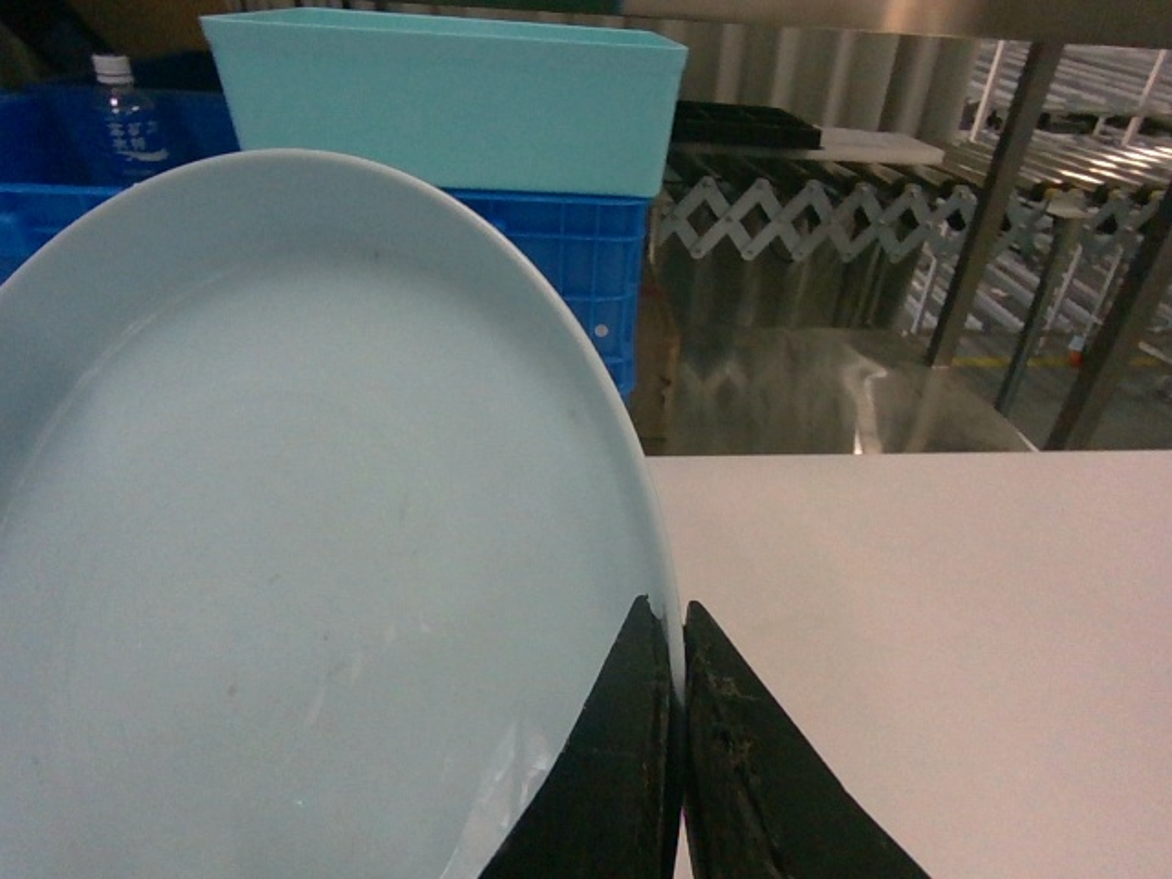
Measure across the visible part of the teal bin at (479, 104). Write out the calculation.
Real size ≈ 30.4 cm
Opposite edges: (225, 87), (670, 117)
Size in pixels = sqrt((670 - 225)^2 + (117 - 87)^2) = 446 px
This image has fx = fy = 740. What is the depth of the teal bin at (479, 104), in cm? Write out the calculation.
Depth = focal length * real size / size in pixels = 740 * 30.4 / 446 = 50.4 cm
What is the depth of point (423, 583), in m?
0.124
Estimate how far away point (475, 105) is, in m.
0.504
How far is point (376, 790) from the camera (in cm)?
11.8
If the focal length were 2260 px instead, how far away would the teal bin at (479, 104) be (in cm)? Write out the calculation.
Depth = focal length * real size / size in pixels = 2260 * 30.4 / 446 = 154.0 cm
